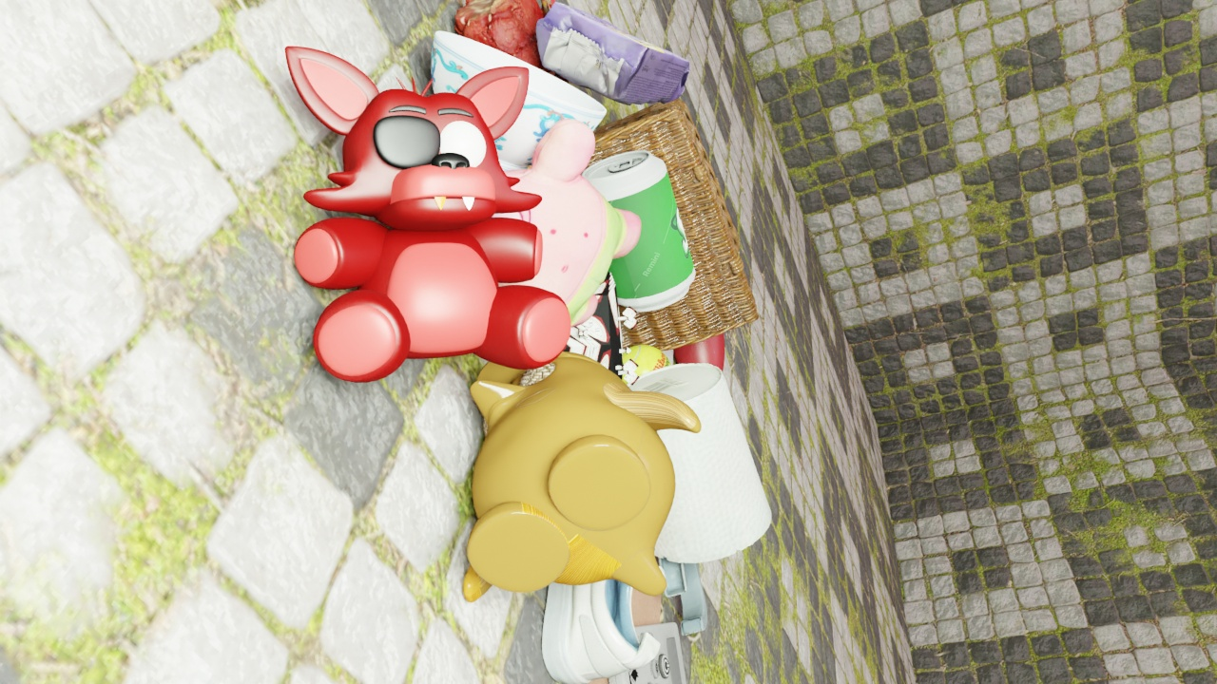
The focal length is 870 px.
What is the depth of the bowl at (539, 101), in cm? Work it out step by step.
Endpoints: (433, 35), (603, 119)
True size ≈ 15.0 cm
Size in the image = √((603 - 433)² + (119 - 35)²) = 190 px
Depth = focal length · true size / size in the image = 870 · 15.0 / 190 = 68.7 cm
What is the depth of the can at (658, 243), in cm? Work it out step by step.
Endpoints: (621, 153), (662, 309)
True size ≈ 15.6 cm
Size in the image = √((662 - 621)² + (309 - 153)²) = 161 px
Depth = focal length · true size / size in the image = 870 · 15.6 / 161 = 84.3 cm
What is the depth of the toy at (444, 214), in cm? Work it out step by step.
Endpoints: (347, 62), (347, 381)
True size ≈ 19.6 cm
Size in the image = 381 - 62 = 319 px
Depth = focal length · true size / size in the image = 870 · 19.6 / 319 = 53.5 cm
